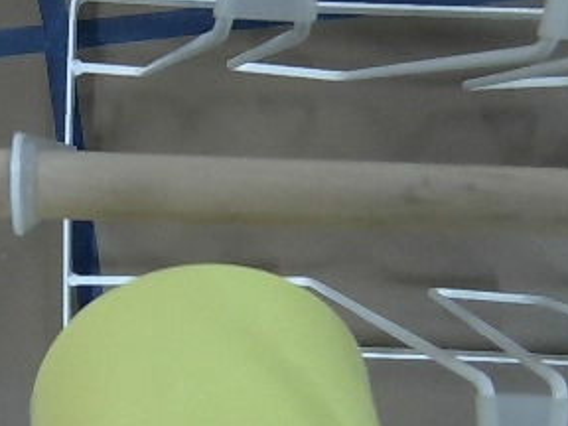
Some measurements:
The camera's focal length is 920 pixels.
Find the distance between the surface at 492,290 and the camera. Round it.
I'd say 37 cm.
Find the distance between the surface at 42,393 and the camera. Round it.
I'd say 18 cm.
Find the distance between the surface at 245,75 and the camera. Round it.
I'd say 35 cm.
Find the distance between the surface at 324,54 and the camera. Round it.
I'd say 35 cm.
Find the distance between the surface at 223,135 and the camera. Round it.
I'd say 35 cm.
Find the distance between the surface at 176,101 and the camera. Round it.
I'd say 35 cm.
